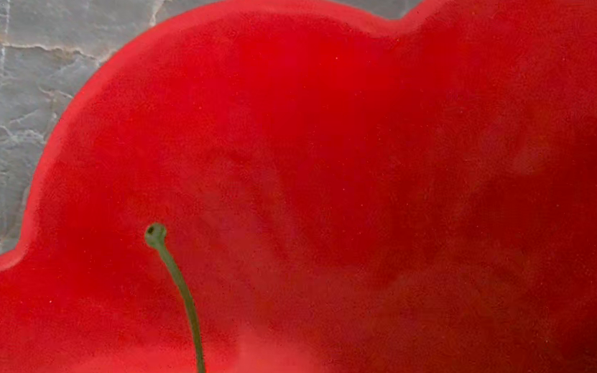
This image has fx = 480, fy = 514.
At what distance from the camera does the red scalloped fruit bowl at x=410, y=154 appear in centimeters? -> Roughly 12.5 cm.
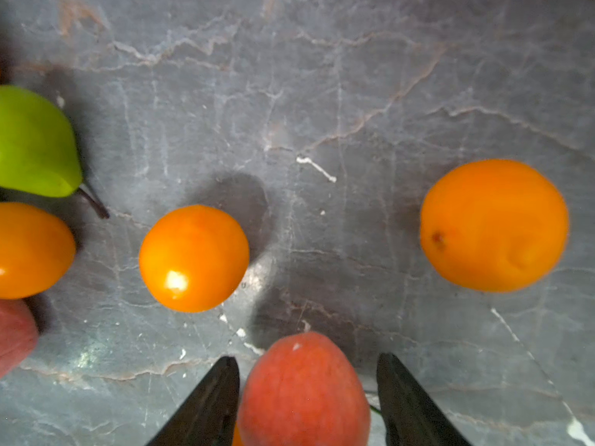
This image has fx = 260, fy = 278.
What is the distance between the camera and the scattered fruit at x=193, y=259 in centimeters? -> Roughly 7.5 cm.
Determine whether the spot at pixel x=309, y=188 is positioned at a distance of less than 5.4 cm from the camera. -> Nope.
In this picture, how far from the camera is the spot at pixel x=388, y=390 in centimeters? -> Roughly 8.3 cm.
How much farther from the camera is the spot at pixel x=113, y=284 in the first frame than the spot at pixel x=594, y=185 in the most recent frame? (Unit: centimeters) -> 3.9 cm.
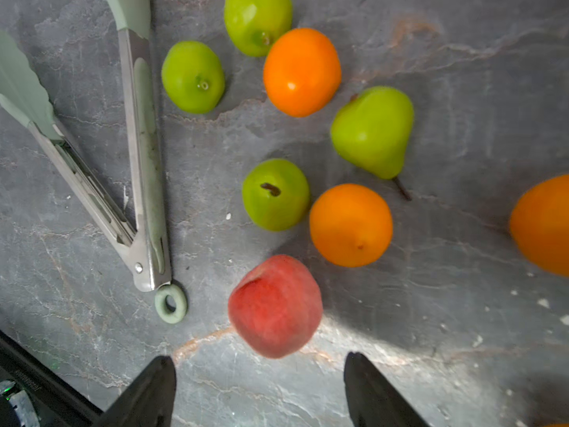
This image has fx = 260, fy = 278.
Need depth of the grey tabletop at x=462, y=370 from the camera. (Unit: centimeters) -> Roughly 12.3 cm.
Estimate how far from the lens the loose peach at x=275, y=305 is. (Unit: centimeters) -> Roughly 10.5 cm.
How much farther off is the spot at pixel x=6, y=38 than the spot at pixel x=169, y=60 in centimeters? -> Roughly 6.1 cm.
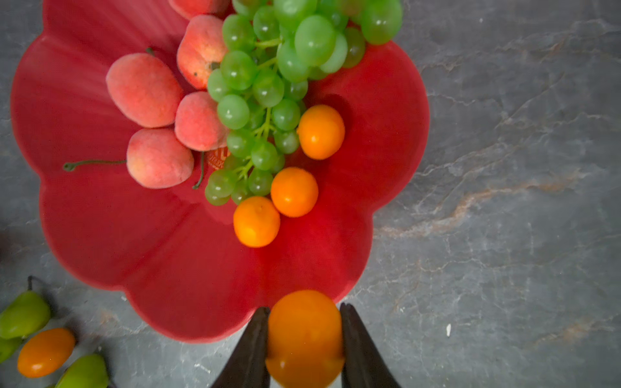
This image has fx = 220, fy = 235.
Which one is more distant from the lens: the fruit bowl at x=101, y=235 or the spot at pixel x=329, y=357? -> The fruit bowl at x=101, y=235.
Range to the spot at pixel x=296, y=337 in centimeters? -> Roughly 7.7 cm.
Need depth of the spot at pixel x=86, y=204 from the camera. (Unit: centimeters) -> Roughly 15.5 cm.
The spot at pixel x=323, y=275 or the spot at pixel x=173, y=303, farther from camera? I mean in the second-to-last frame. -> The spot at pixel x=173, y=303.
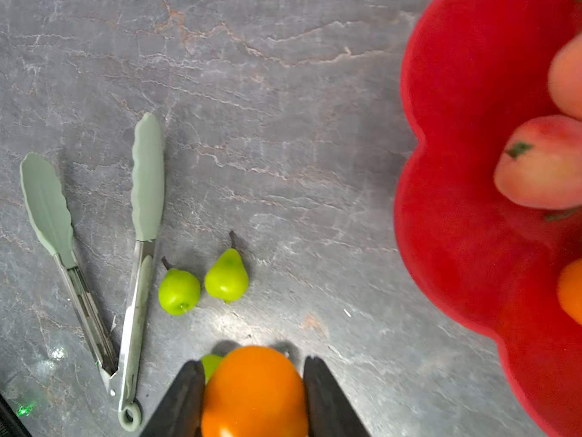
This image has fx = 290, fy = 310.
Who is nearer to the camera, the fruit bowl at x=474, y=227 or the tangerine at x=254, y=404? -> The tangerine.
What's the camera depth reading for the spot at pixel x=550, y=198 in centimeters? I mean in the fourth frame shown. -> Roughly 15.5 cm.
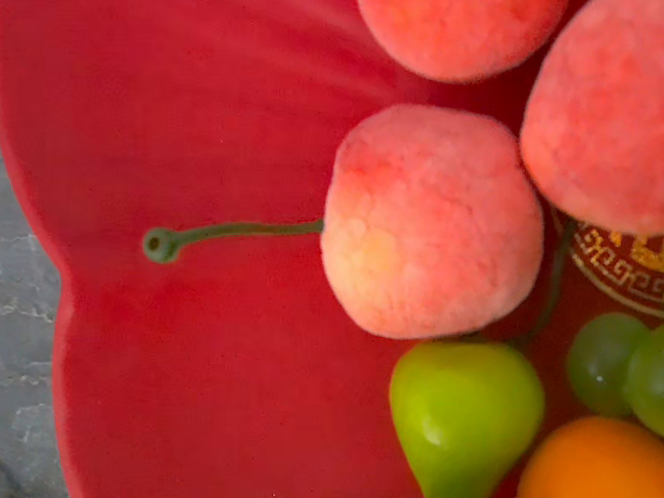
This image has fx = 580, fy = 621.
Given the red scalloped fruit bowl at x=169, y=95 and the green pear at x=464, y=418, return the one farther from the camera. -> The red scalloped fruit bowl.
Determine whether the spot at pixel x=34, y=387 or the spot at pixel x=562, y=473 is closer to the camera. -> The spot at pixel x=562, y=473.
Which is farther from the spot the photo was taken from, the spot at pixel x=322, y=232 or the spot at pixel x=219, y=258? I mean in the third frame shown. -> The spot at pixel x=219, y=258.
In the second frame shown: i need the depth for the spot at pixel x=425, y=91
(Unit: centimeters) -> Roughly 7.9 cm.
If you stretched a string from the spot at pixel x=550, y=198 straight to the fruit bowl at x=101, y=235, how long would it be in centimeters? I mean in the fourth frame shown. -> Roughly 32.1 cm.
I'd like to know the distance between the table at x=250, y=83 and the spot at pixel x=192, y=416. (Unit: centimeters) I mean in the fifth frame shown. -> Roughly 20.4 cm.
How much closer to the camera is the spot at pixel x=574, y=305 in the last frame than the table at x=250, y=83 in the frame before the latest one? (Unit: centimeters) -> 10.2 cm.
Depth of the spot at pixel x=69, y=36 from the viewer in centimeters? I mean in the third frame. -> Roughly 17.9 cm.
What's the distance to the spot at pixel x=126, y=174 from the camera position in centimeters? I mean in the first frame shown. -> Roughly 10.4 cm.
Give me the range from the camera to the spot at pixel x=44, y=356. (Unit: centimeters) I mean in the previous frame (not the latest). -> Roughly 27.4 cm.
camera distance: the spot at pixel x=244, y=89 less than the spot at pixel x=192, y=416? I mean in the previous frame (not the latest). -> Nope.
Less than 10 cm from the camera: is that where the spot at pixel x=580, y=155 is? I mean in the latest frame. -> Yep.
